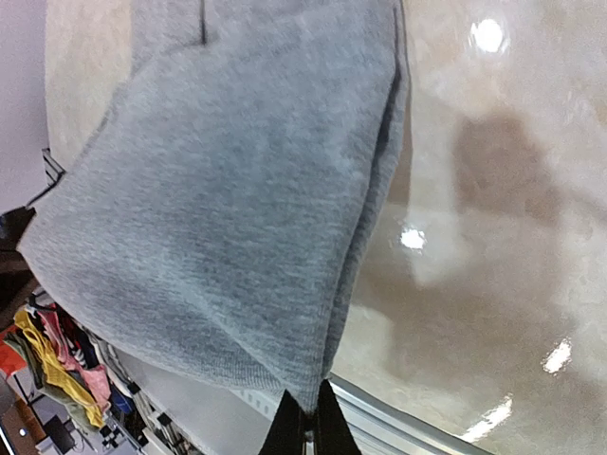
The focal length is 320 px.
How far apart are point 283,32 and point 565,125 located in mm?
133

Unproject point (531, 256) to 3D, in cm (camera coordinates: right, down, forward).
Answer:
(10.3, 1.4, 12.2)

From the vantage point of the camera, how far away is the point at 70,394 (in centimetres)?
51.7

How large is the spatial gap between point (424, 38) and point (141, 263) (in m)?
0.16

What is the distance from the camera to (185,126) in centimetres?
16.4

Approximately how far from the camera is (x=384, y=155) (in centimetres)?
13.4

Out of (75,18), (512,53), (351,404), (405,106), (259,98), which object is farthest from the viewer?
(75,18)

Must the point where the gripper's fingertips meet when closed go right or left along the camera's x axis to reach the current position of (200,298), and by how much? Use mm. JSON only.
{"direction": "left", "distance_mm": 40}

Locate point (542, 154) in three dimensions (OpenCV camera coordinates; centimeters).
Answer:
(9.7, -3.0, 10.6)

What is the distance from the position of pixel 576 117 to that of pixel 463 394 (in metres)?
0.17

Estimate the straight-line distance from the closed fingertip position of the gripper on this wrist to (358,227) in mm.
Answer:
67

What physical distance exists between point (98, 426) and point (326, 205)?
0.85m

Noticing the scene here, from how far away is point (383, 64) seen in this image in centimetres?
12.2

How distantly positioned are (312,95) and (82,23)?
32.5cm

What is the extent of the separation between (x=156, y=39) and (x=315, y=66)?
139 mm

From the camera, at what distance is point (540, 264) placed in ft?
0.40

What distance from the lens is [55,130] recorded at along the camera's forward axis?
388 mm

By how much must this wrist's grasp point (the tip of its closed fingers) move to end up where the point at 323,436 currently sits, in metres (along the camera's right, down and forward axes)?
(0.003, -0.003, -0.028)

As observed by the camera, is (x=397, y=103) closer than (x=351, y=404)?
No

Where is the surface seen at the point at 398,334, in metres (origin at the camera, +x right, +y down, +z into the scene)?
(0.055, 0.064, 0.178)

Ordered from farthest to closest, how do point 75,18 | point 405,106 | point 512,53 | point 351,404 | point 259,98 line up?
point 75,18 > point 259,98 > point 405,106 > point 512,53 > point 351,404

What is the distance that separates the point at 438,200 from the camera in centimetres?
14.0

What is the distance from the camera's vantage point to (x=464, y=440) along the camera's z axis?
0.589ft

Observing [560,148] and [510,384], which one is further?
[510,384]

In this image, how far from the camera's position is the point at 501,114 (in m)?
0.11

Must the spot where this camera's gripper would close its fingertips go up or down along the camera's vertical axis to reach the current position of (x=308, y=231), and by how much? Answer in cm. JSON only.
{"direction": "up", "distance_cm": 5.1}

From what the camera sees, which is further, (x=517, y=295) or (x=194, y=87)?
(x=194, y=87)
